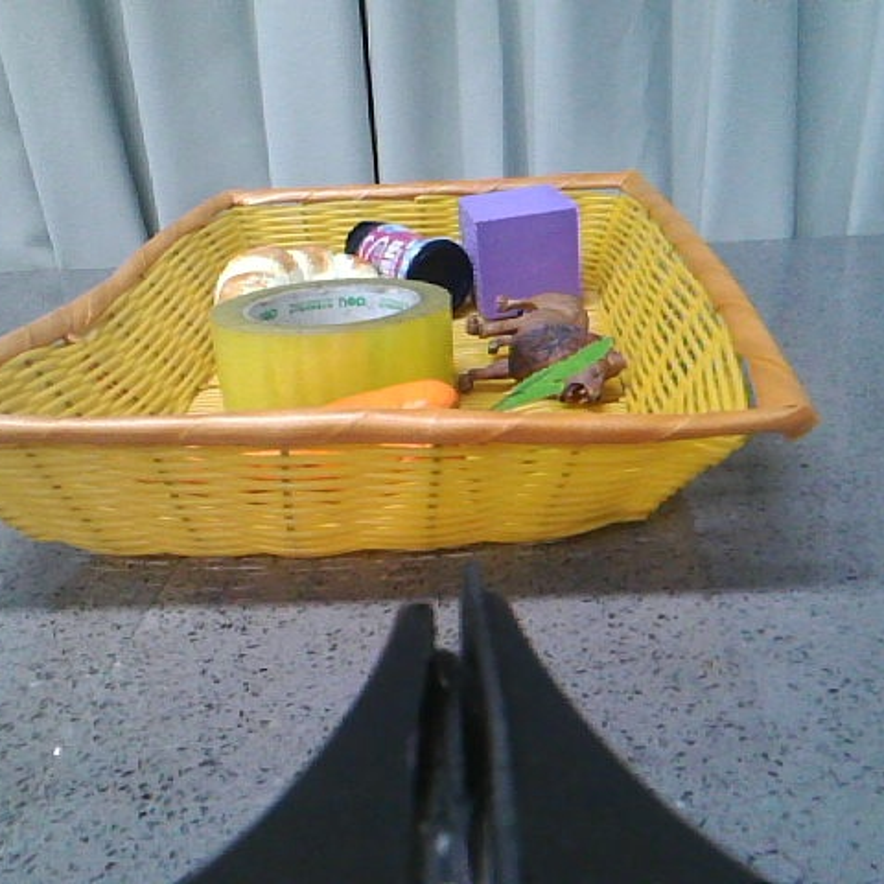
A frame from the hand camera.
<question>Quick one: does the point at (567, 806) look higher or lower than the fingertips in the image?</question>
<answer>The point at (567, 806) is lower in the image.</answer>
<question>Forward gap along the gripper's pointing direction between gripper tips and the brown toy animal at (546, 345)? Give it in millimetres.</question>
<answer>The brown toy animal at (546, 345) is 304 millimetres ahead.</answer>
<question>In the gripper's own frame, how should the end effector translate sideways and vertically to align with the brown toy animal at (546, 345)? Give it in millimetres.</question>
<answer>To center the brown toy animal at (546, 345) on the tool axis, the gripper moves 44 millimetres to the right and 43 millimetres down.</answer>
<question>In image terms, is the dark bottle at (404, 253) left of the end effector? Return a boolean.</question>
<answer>true</answer>
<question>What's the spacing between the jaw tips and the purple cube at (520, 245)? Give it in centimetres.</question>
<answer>Distance is 42.2 centimetres.</answer>
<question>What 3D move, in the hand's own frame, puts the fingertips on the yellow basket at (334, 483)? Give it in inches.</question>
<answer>The fingertips will meet the yellow basket at (334, 483) after a gripper-frame move of 1.5 inches to the left, 1.9 inches down and 6.4 inches forward.</answer>
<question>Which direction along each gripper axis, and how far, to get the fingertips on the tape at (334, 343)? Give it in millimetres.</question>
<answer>Measured from the fingertips in gripper coordinates, the tape at (334, 343) lies 47 millimetres to the left, 29 millimetres down and 258 millimetres forward.</answer>
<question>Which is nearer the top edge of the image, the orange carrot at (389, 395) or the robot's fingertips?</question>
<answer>The orange carrot at (389, 395) is closer to the top edge than the robot's fingertips.</answer>
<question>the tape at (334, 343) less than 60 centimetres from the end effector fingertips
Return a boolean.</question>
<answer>true</answer>
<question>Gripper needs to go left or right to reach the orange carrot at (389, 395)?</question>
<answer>Going by the photo, left.</answer>
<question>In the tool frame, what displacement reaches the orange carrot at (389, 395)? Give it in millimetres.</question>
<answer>In the gripper's own frame, the offset from the fingertips to the orange carrot at (389, 395) is 22 millimetres to the left, 34 millimetres down and 209 millimetres forward.</answer>
